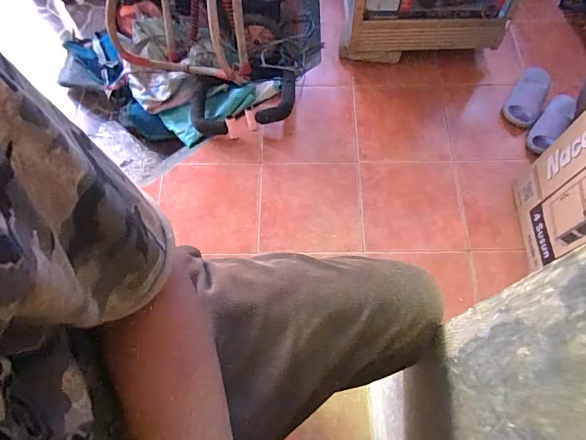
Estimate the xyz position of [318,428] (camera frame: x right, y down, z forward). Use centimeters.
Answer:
(6.3, 51.6, 90.4)

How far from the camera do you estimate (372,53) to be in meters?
1.330

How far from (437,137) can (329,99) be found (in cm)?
38.0

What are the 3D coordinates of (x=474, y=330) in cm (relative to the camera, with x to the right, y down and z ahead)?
(16.4, 10.0, 32.8)

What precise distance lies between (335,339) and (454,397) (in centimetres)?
13.9

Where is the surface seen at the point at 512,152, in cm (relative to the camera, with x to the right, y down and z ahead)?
(70.9, -21.6, 121.2)

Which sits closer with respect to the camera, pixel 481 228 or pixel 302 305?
pixel 302 305

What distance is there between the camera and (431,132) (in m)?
1.279

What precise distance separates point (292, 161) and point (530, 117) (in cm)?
78.8

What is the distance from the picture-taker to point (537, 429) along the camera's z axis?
238 mm

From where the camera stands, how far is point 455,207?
44.53 inches

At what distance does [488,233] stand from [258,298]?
0.926 meters

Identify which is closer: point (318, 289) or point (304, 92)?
point (318, 289)

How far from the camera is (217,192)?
115.3 centimetres

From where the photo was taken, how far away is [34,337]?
20.4 centimetres

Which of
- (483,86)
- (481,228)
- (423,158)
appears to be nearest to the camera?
(481,228)

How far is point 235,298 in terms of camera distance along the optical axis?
1.217ft

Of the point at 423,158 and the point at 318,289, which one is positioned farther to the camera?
the point at 423,158

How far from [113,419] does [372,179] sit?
1.000 meters

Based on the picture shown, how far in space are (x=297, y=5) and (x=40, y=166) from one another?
148.7 cm

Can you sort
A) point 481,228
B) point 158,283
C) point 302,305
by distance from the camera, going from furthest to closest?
point 481,228 > point 302,305 > point 158,283

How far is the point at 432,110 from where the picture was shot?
1.318m

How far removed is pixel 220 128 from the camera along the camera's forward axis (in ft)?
4.042
